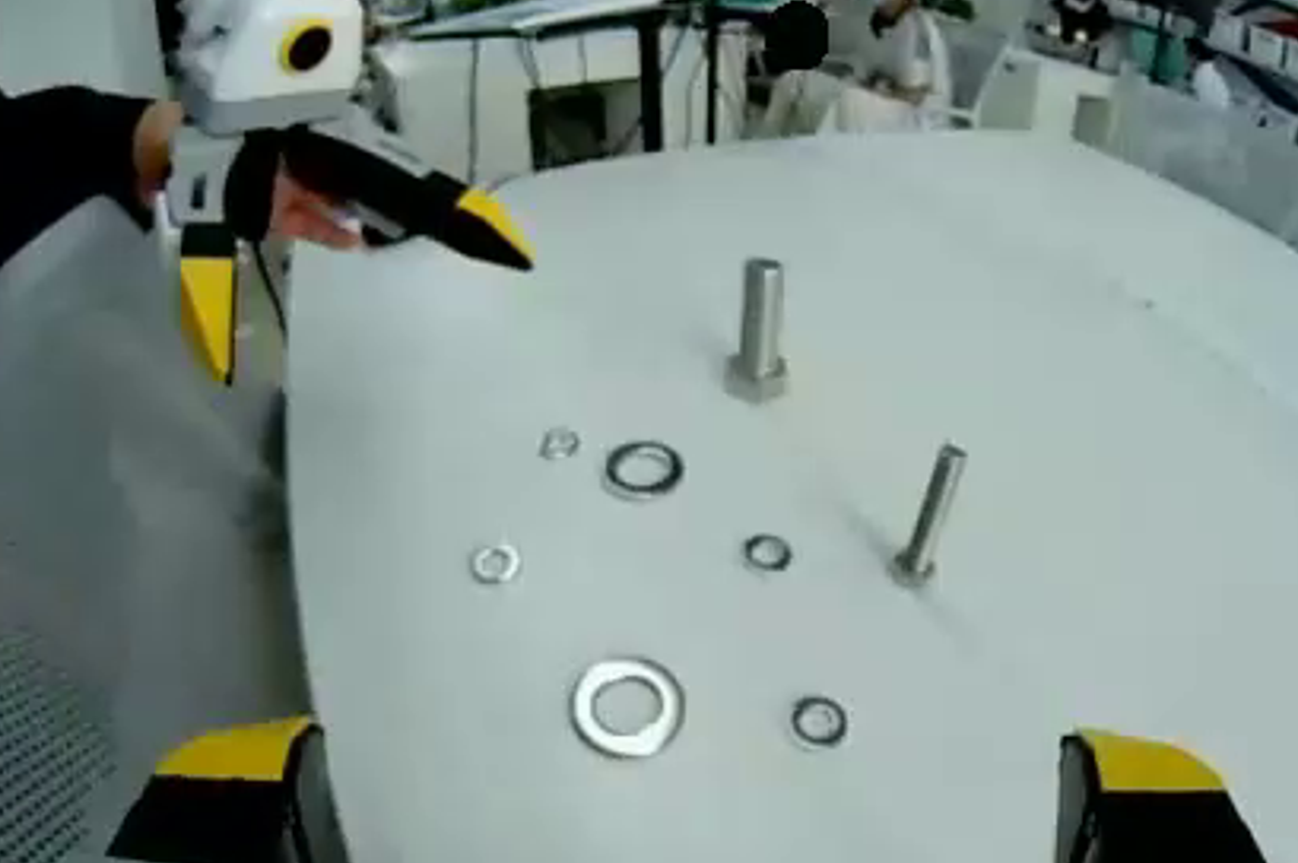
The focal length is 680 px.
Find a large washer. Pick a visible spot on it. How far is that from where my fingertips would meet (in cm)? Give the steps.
Where the fingertips would meet: pixel (682, 754), depth ~ 12.5 cm
Large washer: pixel (642, 464), depth ~ 29.2 cm
Ahead = object depth - fingertip depth = 29.2 - 12.5 = 16.7 cm
Right of the fingertips ~ -1.3 cm
Down from the fingertips ~ -5.4 cm
Distance = sqrt(ahead**2 + right**2 + down**2) = sqrt(16.7**2 + (-1.3)**2 + (-5.4)**2) = 17.6 cm
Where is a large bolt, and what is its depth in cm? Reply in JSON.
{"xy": [753, 331], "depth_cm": 31.1}
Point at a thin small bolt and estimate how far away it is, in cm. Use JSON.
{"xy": [934, 512], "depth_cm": 21.4}
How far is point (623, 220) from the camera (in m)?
0.505
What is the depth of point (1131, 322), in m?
0.397
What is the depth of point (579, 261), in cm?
45.1
